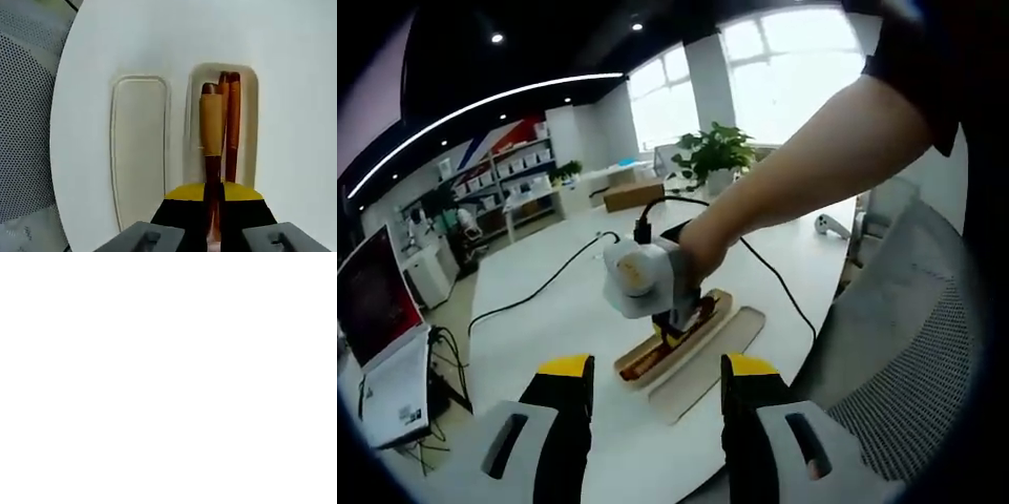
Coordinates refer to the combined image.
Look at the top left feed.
lens-to-white table at pixel column 307, row 79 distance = 0.12 m
distance between pixel column 300, row 68 and the wooden spoon at pixel column 211, row 160 = 0.12 m
direct distance the white table at pixel column 307, row 79–pixel column 194, row 21 = 0.13 m
d(pixel column 279, row 133, pixel column 101, row 227) = 0.21 m
